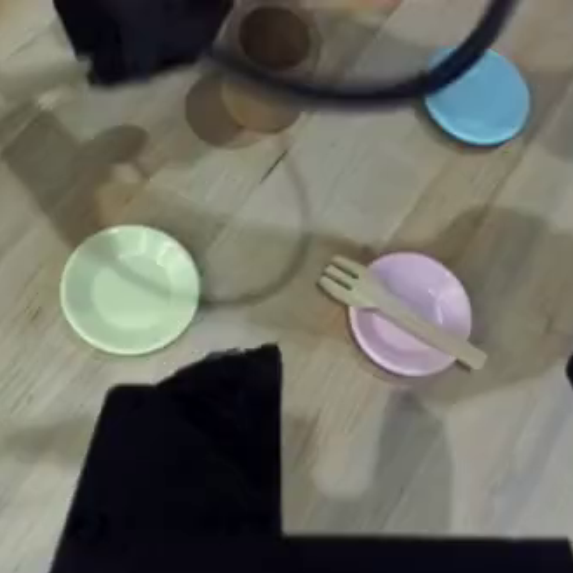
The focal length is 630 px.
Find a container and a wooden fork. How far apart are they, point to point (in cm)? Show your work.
Container: pixel (267, 42), depth ≈ 40.0 cm
Wooden fork: pixel (403, 312), depth ≈ 38.8 cm
Gap in the image plane ≈ 18.9 cm
Depth gap = 40.0 − 38.8 = 1.2 cm
Distance = √(gap in the image plane² + depth gap²) = √(18.9² + 1.2²) = 18.9 cm
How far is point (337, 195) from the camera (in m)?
0.420
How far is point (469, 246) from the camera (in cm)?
42.6
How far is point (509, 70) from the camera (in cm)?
45.5
